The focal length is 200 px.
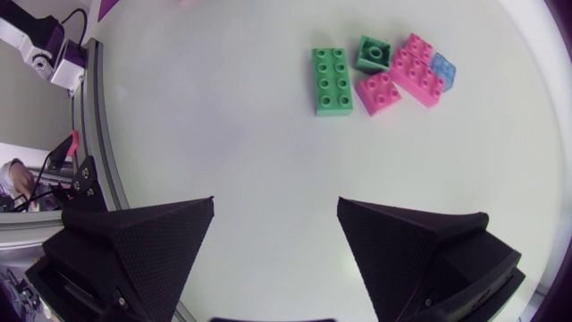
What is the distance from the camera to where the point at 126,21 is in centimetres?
25.6

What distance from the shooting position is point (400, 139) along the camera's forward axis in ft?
0.560

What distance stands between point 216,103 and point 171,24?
0.169m

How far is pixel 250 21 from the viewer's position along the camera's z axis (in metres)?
0.206

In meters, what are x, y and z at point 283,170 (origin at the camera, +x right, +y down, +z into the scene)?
(0.005, 0.018, 0.184)

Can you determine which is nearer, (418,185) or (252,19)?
(418,185)

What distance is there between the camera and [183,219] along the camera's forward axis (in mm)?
80

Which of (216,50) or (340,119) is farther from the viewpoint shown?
(216,50)

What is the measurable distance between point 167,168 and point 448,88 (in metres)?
0.322

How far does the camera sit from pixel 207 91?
0.667 ft

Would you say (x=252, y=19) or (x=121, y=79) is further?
(x=121, y=79)

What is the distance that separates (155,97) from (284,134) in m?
0.169

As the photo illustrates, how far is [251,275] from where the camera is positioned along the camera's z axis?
0.582 ft

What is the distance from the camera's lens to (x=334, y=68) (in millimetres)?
166

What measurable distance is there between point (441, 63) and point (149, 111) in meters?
0.346

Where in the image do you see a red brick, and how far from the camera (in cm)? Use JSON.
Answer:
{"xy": [413, 69], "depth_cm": 15.2}

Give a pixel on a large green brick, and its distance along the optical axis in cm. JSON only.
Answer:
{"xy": [332, 80], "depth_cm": 16.6}

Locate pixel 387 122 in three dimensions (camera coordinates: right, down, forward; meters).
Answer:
(0.104, -0.027, 0.174)

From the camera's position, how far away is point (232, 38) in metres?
0.207
